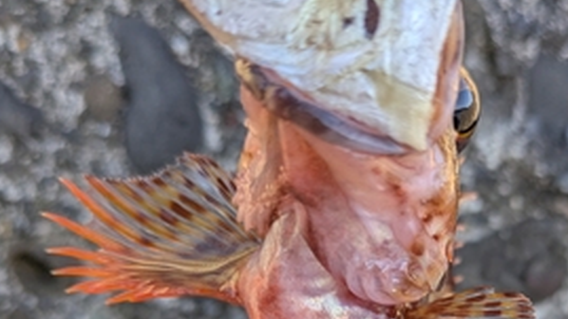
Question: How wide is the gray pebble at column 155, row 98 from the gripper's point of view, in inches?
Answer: approximately 0.5in

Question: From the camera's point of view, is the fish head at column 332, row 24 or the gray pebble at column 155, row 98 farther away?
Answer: the gray pebble

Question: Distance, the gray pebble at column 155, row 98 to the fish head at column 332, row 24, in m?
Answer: approximately 0.122m

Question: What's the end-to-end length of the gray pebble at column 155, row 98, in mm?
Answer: approximately 31mm

